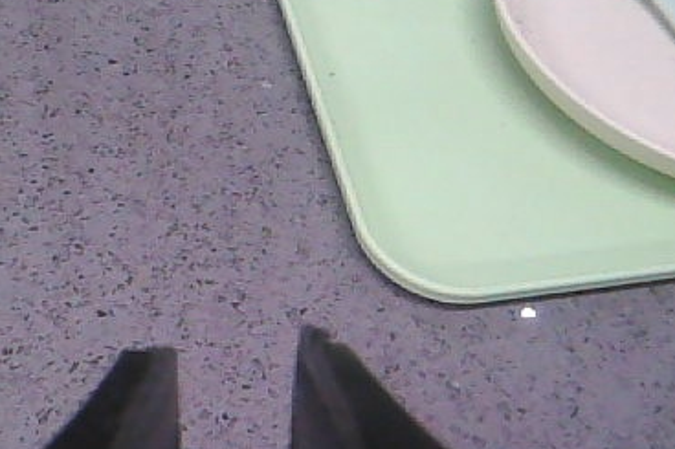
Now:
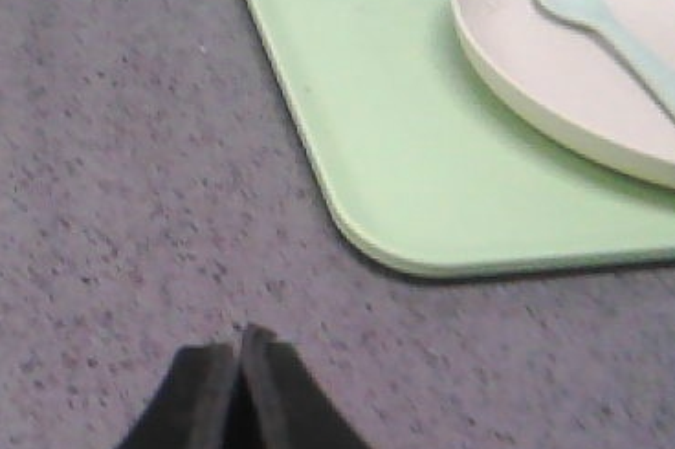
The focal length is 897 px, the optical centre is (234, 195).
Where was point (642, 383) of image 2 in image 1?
[673, 419]
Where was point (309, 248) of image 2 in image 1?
[330, 268]
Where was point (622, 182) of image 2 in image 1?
[663, 178]
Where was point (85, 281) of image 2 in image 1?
[100, 315]
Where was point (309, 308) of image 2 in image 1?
hidden
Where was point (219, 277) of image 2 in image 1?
[238, 305]
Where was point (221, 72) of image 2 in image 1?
[237, 53]
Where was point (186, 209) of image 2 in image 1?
[202, 225]
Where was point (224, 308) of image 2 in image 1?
[243, 342]
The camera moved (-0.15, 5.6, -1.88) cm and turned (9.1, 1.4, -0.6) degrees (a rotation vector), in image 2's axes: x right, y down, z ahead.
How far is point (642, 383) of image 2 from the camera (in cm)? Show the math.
Same point in image 1: (673, 419)
Lens distortion: small
Without the rotation = (673, 419) rotated by (-9.1, -1.4, 0.6) degrees = (666, 579)
Shift in y = 579 - 383 = 196 px
Pixels from centre = 579 - 195 = 384 px
Depth = (focal length · move down - pixels from centre · move ahead) / shift = (897 · 5.6 - 384 · (-1.88)) / 196 = (5023.2 - (-721.92)) / 196 = 5745.12 / 196 = 29.3 cm
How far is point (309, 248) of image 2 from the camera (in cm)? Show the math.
Same point in image 1: (330, 268)
Lens distortion: small
Without the rotation = (330, 268) rotated by (-9.1, -1.4, 0.6) degrees = (309, 415)
Shift in y = 415 - 248 = 167 px
Pixels from centre = 415 - 195 = 220 px
Depth = (focal length · move down - pixels from centre · move ahead) / shift = (897 · 5.6 - 220 · (-1.88)) / 167 = (5023.2 - (-413.6)) / 167 = 5436.8 / 167 = 32.6 cm
